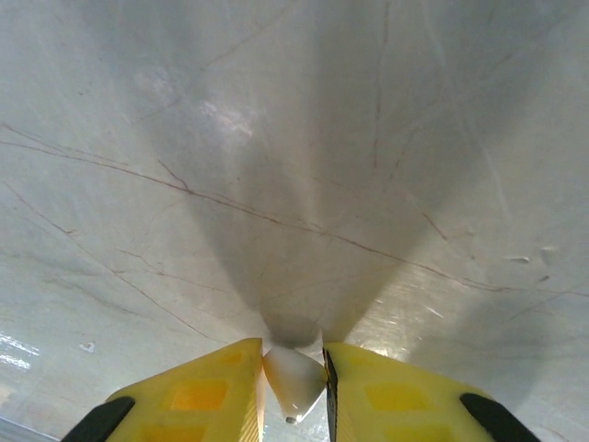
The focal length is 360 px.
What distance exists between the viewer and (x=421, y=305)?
0.240ft

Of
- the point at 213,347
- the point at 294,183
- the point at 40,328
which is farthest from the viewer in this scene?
the point at 40,328

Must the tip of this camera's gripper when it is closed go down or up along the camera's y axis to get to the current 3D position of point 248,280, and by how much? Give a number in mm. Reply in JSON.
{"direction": "up", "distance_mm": 22}

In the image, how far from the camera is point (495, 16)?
4.0cm

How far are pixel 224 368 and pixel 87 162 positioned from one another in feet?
0.16

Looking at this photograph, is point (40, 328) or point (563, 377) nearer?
point (563, 377)

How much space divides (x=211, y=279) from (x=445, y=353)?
0.06 m

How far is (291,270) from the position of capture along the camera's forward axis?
0.07 m

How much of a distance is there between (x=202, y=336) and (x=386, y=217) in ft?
0.22

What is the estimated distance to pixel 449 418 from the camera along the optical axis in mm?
57

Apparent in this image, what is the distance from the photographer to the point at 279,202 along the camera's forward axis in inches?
2.54

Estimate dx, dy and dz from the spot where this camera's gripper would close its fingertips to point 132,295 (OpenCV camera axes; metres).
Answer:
(-0.044, -0.016, 0.004)

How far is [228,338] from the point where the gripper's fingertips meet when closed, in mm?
20

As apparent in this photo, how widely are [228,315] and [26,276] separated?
0.06 metres

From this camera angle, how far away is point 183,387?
2.75 inches

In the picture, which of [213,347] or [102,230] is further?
[213,347]

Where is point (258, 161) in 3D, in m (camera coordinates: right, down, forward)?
(-0.005, -0.010, 0.060)

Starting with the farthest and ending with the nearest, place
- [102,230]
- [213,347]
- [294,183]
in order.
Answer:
1. [213,347]
2. [102,230]
3. [294,183]

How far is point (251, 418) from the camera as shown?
67 millimetres

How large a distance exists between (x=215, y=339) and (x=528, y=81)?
9.1 cm

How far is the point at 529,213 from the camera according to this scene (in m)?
0.06

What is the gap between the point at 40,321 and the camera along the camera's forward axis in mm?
122

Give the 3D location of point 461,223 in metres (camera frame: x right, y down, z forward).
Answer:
(0.028, 0.000, 0.059)

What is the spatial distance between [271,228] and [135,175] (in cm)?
2.8

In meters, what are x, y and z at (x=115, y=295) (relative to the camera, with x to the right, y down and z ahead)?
(-0.048, 0.020, 0.099)

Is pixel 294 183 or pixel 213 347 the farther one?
pixel 213 347

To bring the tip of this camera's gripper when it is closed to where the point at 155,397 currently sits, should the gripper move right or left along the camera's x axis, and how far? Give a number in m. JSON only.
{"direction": "left", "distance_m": 0.025}
